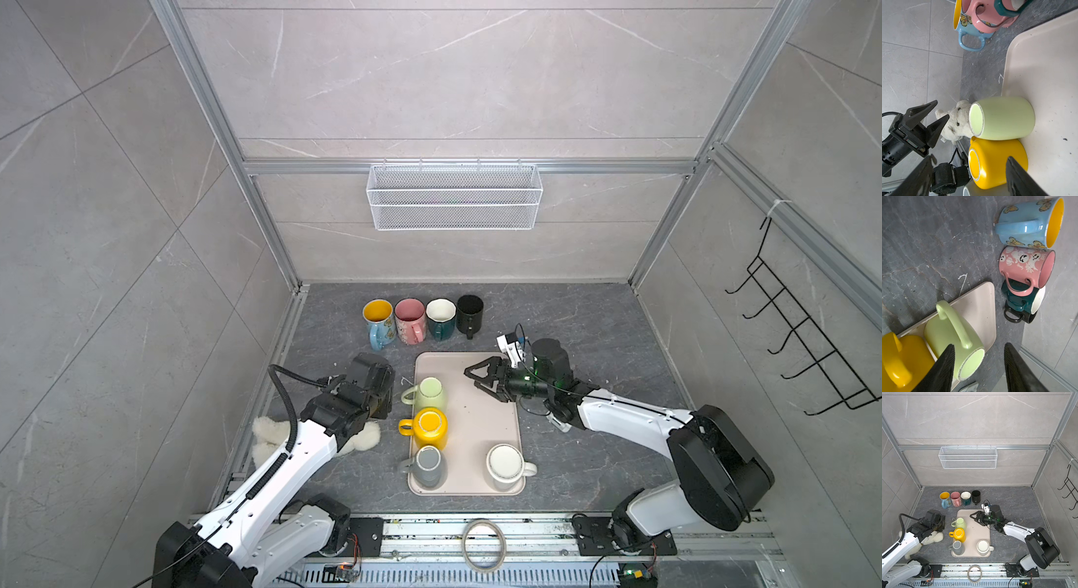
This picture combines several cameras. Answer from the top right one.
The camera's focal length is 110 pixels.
<question>In the wrist image, what vertical offset does the yellow mug @ column 995, row 163 have from the end effector's pointing axis? [centimetres] Answer in JSON. Positive means up.</question>
<answer>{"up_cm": -9.1}</answer>
<question>Does the end effector have to travel left to line up with the yellow mug @ column 995, row 163? Answer in JSON.</question>
<answer>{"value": false}</answer>
<question>What is the depth gap between the gripper fingertips and the yellow mug @ column 995, row 163, along the approach direction only? [centimetres] Answer in JSON.</question>
<answer>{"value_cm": 5.9}</answer>
<question>What's the approach distance from the fingertips to the light green mug @ column 1004, row 118? [centimetres] Answer in JSON.</question>
<answer>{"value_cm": 8.6}</answer>
